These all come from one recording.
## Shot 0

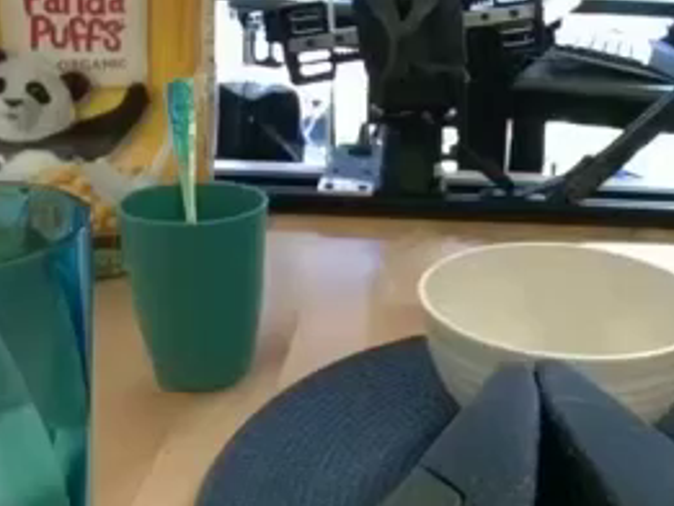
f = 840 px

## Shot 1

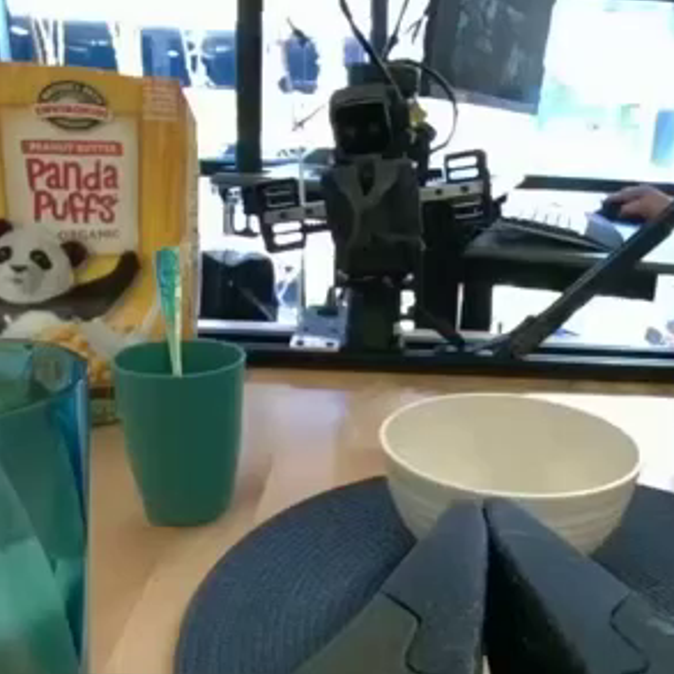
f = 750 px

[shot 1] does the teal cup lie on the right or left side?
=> left
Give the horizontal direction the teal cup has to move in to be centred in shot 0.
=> right
